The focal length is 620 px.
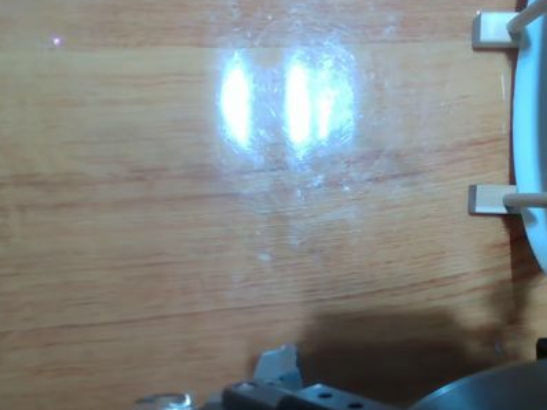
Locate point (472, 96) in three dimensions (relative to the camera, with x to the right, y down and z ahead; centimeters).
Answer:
(13.5, -7.4, 41.7)

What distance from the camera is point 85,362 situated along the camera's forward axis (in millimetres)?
436

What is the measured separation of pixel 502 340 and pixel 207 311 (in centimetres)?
20.4

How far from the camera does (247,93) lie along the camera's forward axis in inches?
16.77

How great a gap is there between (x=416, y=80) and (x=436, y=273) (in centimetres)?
13.3

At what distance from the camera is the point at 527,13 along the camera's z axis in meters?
0.36

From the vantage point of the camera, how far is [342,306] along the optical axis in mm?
425

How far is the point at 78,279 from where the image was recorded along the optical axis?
0.43 meters

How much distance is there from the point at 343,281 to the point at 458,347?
0.299 ft

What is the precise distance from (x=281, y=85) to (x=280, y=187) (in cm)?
6.9

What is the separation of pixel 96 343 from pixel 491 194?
0.29m

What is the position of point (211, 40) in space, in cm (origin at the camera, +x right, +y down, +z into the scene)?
(-4.2, -11.2, 42.7)

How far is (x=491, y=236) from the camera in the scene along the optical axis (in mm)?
418

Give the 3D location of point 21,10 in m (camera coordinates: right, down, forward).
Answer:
(-0.170, -0.132, 0.433)

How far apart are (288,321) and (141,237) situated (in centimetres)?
11.6

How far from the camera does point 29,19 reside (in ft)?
1.42

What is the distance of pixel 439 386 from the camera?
16.63 inches

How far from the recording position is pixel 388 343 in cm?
42.4
